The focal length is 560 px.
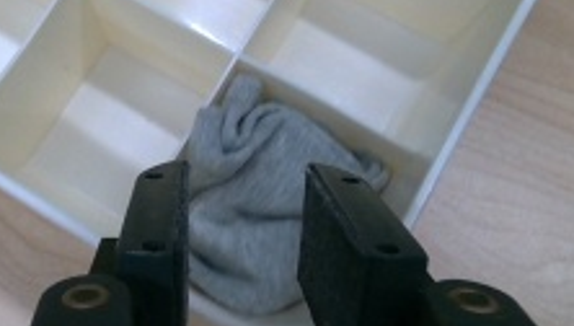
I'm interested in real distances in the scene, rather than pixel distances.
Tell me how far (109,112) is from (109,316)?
155 mm

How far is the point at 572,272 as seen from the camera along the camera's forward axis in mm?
209

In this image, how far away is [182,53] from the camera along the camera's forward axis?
18.4cm

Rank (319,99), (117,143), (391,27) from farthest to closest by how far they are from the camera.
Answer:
(391,27), (117,143), (319,99)

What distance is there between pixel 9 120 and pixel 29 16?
6.0 cm

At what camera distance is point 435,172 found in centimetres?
13.1

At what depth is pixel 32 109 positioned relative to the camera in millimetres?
183

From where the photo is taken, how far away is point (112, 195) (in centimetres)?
19.8

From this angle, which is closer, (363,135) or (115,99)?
(363,135)

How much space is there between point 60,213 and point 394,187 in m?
0.094

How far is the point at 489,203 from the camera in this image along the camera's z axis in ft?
0.698

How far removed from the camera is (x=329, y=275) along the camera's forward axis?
90 mm

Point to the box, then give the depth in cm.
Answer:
(502, 47), 14.1 cm

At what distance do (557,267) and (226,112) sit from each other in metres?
0.129

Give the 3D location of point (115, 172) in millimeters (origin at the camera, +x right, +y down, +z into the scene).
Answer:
(-63, 3, 200)

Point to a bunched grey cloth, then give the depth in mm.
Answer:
(272, 141), 167 mm

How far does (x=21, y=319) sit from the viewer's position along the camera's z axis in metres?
0.185

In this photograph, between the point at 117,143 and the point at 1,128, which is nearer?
the point at 1,128

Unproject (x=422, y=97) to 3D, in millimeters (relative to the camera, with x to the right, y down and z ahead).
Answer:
(47, -23, 211)
